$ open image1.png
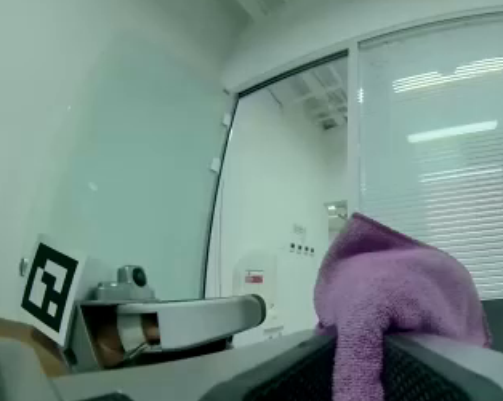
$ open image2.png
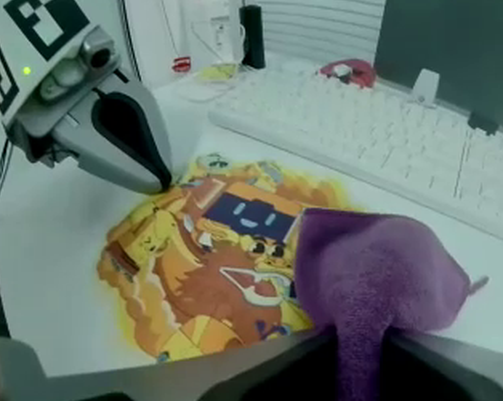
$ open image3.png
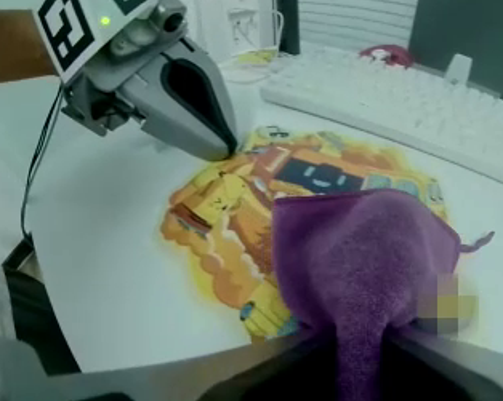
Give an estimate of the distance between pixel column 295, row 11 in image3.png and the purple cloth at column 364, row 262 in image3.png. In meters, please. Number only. 0.49
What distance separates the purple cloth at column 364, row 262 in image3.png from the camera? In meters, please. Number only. 0.11
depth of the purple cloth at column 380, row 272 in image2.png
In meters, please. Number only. 0.10
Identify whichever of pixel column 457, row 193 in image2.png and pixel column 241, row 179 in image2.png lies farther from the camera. pixel column 241, row 179 in image2.png
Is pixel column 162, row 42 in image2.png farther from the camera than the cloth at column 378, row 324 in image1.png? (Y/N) Y
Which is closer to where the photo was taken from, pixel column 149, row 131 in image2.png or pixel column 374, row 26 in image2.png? pixel column 149, row 131 in image2.png
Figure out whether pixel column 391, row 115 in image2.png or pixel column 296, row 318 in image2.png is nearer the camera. pixel column 296, row 318 in image2.png
